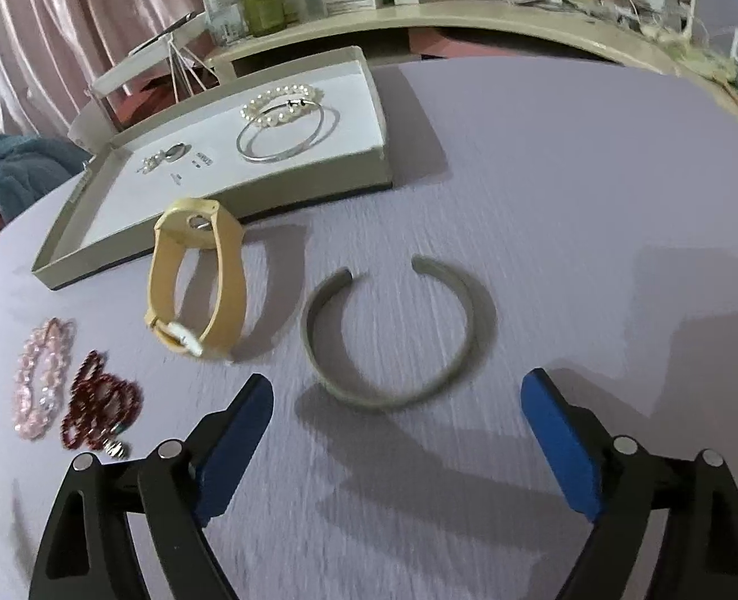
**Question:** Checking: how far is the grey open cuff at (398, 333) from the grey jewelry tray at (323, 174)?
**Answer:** About 9 cm apart.

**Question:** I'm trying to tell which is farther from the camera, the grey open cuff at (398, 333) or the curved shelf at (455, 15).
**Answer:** The curved shelf is the farther one.

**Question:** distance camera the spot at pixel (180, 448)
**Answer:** Maybe 7 cm.

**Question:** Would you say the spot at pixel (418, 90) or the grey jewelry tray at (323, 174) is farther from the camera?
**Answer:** The farther one is the spot at pixel (418, 90).

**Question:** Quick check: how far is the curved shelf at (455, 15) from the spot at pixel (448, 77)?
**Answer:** Roughly 35 cm in a straight line.

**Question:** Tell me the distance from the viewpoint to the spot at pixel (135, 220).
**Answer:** Roughly 22 cm.

